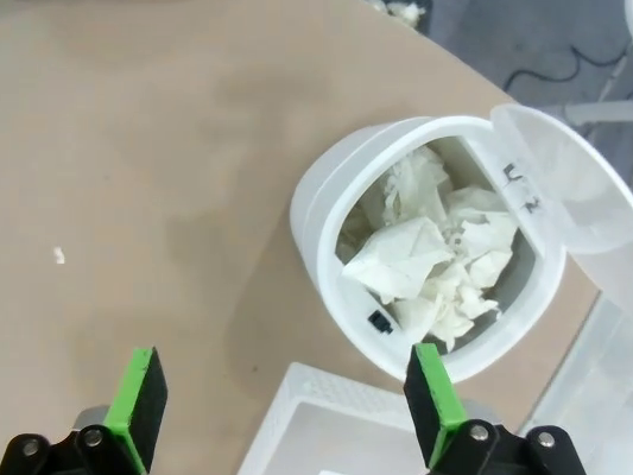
Distance, the paper seen at (436,258) to point (310,233)? No need to be exact. Spell it out.
Answer:
three inches
is point (197,462) further away than 7 inches from cam
Answer:
yes
Which is further into the scene, the paper seen at (436,258) or point (621,238)?
Answer:
the paper seen at (436,258)
As seen in the photo, which lies farther from the camera: the small round bin seen at (335,282) or point (101,428)?
Answer:
the small round bin seen at (335,282)
Please report the distance between the lens and point (431,105). No need to be exact. Spell it out.
Answer:
thirteen inches
distance from camera to point (310,233)? No need to be exact. Spell it out.
Answer:
nine inches
I'm wondering how far point (431,105) is from the small round bin seen at (335,282). No need to be exact. Spell it out.
Answer:
eight inches
